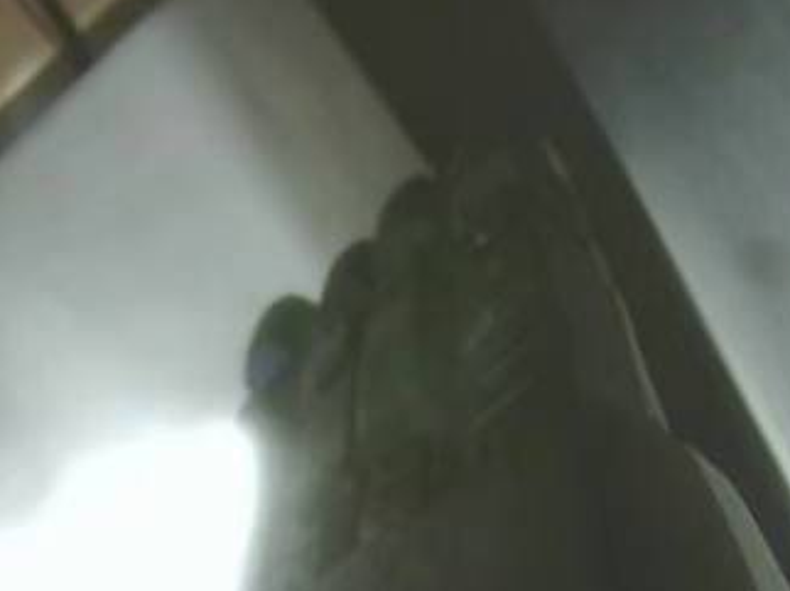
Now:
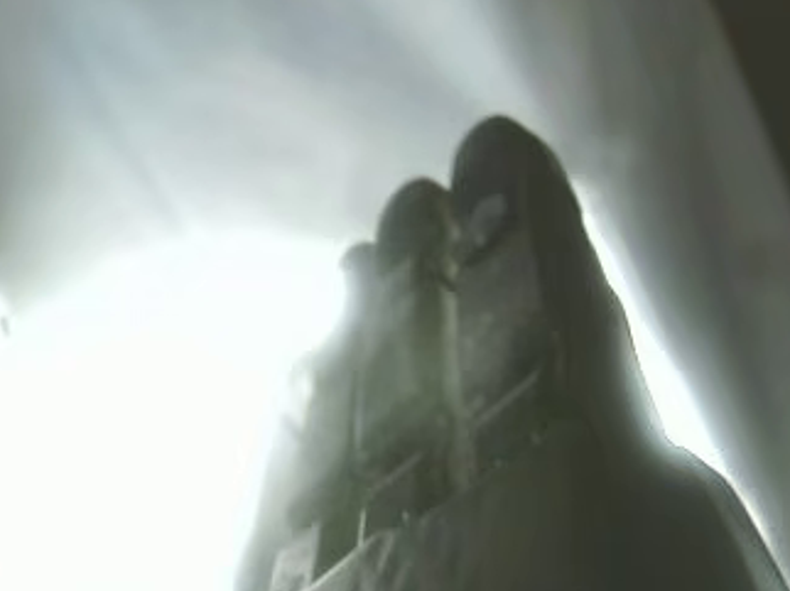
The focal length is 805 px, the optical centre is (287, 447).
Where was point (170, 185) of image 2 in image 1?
[95, 391]
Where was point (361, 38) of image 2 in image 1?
[222, 283]
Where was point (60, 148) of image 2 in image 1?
[9, 372]
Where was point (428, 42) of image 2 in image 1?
[266, 284]
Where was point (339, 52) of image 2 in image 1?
[208, 293]
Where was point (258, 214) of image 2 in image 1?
[162, 406]
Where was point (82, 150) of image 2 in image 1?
[27, 372]
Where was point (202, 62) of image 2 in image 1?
[114, 306]
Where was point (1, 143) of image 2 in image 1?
out of view
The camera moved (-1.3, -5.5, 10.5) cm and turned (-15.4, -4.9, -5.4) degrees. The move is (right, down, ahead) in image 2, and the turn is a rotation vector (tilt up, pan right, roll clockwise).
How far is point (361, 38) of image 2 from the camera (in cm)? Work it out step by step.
Match in image 1: (222, 283)
Lens distortion: small
With the camera's turn undone = (222, 283) rotated by (15.4, 4.9, 5.4) degrees = (316, 37)
Shift in x = 316 - 361 = -45 px
Pixels from centre = 316 - 287 = 29 px
Depth = (focal length * move right - pixels from centre * move ahead) / shift = (805 * (-1.3) - 29 * 10.5) / (-45) = (-1046.5 - 304.5) / (-45) = -1351 / (-45) = 30.0 cm
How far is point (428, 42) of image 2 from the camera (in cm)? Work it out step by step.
Match in image 1: (266, 284)
Lens distortion: small
With the camera's turn undone = (266, 284) rotated by (15.4, 4.9, 5.4) degrees = (365, 41)
Shift in x = 365 - 428 = -63 px
Pixels from centre = 365 - 287 = 78 px
Depth = (focal length * move right - pixels from centre * move ahead) / shift = (805 * (-1.3) - 78 * 10.5) / (-63) = (-1046.5 - 819) / (-63) = -1865.5 / (-63) = 29.6 cm
